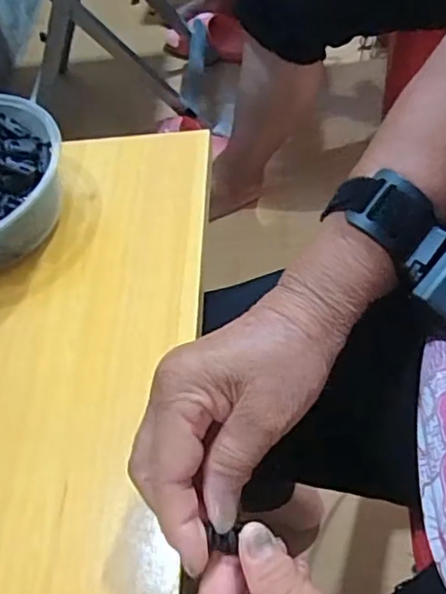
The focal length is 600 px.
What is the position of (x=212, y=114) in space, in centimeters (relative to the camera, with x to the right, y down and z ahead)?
(-1.6, -36.5, 119.2)

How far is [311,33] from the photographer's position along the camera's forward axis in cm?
80.6

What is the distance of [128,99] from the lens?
1454 mm

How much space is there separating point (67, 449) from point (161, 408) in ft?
0.36

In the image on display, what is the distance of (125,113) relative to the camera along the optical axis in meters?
1.48

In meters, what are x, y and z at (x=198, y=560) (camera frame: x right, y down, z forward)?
(-0.009, 0.117, 0.279)

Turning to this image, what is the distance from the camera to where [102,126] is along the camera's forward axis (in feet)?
4.84

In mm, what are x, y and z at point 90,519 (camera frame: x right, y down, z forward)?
(-69, 118, 341)

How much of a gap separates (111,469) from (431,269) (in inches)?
8.15

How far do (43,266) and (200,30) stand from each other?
39.38 inches

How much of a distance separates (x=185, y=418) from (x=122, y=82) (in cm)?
128.8

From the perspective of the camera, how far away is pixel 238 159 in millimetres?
924

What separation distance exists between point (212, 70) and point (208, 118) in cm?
21.7

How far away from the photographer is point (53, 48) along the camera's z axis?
1.30 m

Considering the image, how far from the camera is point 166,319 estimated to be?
15.57 inches

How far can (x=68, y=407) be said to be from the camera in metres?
0.38

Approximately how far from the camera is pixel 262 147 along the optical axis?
35.56 inches

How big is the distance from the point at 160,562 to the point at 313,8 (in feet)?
2.35
